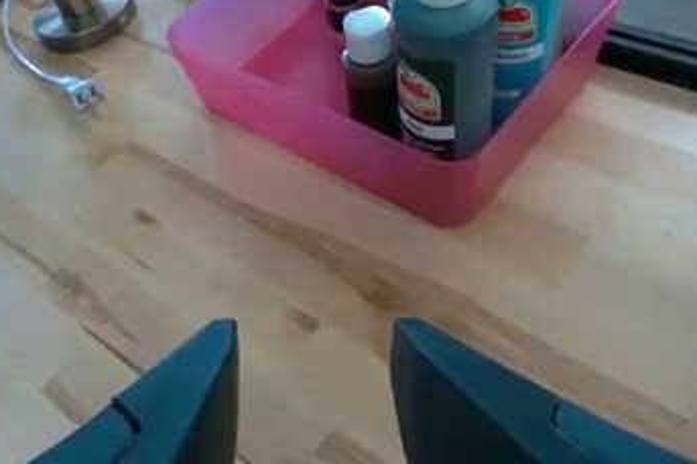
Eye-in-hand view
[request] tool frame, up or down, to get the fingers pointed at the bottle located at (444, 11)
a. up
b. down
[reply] a. up
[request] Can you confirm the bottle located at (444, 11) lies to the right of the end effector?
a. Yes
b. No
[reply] a. Yes
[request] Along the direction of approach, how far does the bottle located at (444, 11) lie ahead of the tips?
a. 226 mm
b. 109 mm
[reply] a. 226 mm
